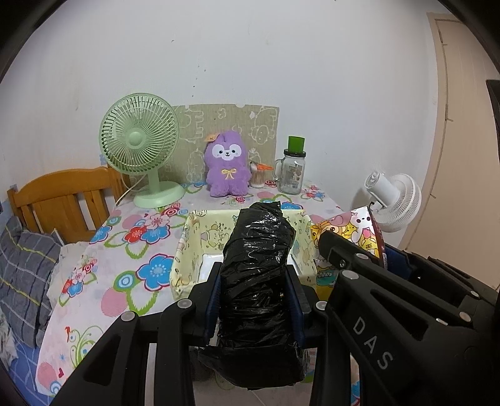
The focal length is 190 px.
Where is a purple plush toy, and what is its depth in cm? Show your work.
Pixel: (226, 155)
Endpoints: (207, 165), (247, 162)
Size in the image = sqrt((247 - 207)^2 + (165 - 162)^2) = 40 px
Real size: about 12.7 cm
Distance = focal length * real size / size in the image = 190 * 12.7 / 40 = 60.3 cm
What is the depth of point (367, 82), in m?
0.582
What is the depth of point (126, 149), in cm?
37.8
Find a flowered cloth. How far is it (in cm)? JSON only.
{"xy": [122, 271], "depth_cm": 30.3}
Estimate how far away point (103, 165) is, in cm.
55.8
